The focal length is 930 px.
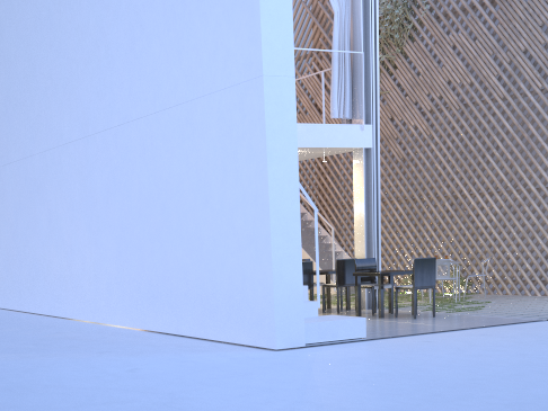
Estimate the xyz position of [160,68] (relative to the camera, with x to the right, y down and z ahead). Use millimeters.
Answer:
(-697, -774, 6472)

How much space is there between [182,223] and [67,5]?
233 cm

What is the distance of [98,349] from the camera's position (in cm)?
586

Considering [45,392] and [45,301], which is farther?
[45,301]

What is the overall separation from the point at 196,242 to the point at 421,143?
4343 mm

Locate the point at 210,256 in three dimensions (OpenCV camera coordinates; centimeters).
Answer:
(-39, 30, 599)

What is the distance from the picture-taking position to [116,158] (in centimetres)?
724

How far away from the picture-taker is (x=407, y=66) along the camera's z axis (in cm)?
1013

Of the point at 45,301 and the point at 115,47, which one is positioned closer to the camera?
the point at 115,47

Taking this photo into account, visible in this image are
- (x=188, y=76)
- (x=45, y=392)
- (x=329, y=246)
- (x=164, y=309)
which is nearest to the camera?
(x=45, y=392)

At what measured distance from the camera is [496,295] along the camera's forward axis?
29.2 feet

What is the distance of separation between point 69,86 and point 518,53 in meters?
3.84

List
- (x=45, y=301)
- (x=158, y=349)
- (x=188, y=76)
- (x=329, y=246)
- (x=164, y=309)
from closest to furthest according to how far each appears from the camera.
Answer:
(x=158, y=349), (x=188, y=76), (x=164, y=309), (x=45, y=301), (x=329, y=246)

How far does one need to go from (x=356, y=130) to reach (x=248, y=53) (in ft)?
8.41

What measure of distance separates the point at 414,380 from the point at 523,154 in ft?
23.0

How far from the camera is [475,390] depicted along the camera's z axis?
365cm

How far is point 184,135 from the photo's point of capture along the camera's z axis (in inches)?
245

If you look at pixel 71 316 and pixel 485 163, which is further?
pixel 485 163

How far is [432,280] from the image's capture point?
272 inches

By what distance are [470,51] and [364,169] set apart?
2074mm

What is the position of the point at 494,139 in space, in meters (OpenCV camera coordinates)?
(1.99, -0.54, 9.20)

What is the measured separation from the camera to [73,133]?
7998 millimetres

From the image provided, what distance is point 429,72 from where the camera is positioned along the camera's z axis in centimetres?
991
